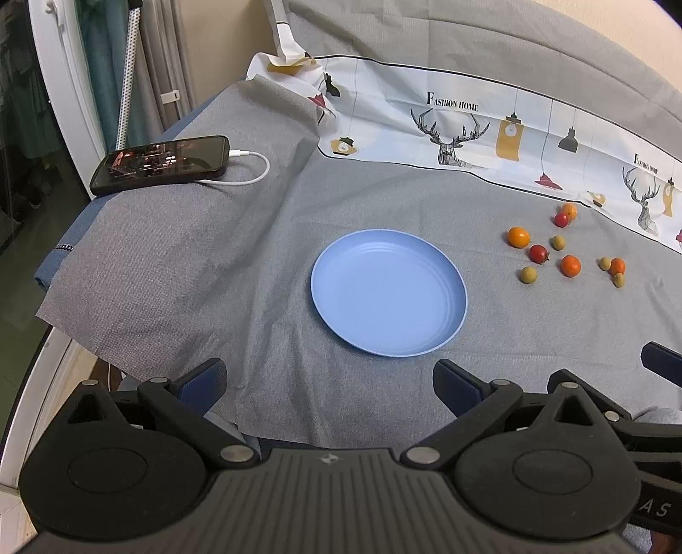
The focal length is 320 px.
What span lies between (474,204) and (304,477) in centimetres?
56.2

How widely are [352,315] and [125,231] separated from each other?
0.258 m

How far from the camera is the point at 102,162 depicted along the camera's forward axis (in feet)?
0.900

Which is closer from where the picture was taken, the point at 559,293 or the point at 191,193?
the point at 191,193

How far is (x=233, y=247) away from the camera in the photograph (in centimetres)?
32.0

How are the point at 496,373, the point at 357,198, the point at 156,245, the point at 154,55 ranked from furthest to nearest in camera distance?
the point at 154,55
the point at 357,198
the point at 496,373
the point at 156,245

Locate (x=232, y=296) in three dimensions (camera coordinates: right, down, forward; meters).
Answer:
(-0.107, 0.013, 0.330)

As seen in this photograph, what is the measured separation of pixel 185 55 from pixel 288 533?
1.098 m

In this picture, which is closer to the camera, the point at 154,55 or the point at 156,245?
the point at 156,245

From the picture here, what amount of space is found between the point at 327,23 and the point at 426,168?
378mm

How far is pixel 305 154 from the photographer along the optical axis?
488 mm

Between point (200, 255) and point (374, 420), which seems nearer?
point (200, 255)

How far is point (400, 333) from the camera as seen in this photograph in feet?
1.163

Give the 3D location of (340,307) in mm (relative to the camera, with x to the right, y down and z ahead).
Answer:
(9, 26, 371)

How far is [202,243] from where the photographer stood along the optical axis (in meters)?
0.275

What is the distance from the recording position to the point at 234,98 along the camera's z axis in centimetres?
38.2

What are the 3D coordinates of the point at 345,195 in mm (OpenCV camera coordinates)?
(22, -148, 511)

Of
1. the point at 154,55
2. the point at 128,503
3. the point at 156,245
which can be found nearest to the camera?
the point at 128,503

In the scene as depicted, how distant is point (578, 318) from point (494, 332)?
0.541ft

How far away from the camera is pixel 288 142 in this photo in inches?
16.54

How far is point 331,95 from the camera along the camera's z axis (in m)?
0.583

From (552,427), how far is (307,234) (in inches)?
16.46

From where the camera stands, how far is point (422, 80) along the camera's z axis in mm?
545
